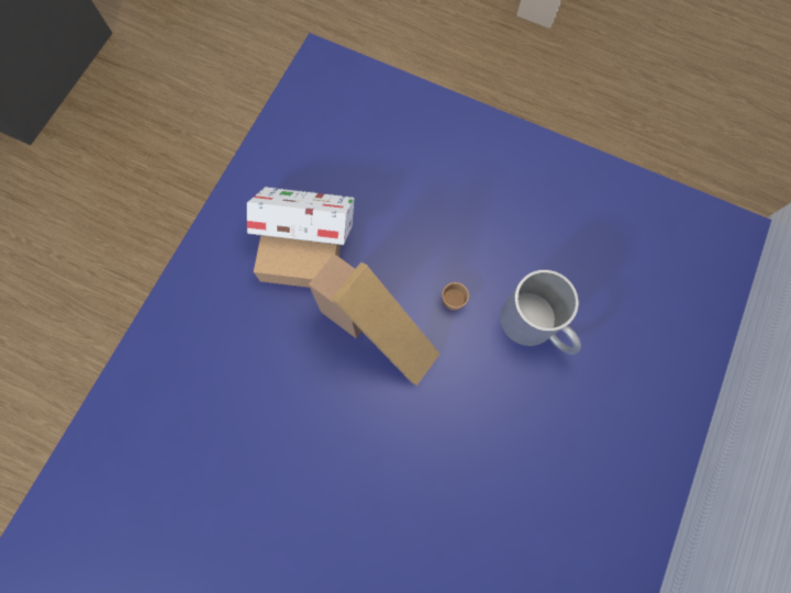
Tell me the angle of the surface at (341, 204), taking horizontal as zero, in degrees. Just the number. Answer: 49
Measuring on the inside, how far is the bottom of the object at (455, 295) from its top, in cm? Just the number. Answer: 2
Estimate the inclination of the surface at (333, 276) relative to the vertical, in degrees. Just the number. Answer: 90
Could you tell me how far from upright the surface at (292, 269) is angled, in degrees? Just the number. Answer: 90
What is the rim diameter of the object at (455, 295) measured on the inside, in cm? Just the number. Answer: 3
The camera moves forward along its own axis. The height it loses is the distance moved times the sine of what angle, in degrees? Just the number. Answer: 74
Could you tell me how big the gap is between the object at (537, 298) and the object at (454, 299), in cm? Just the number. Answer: 5
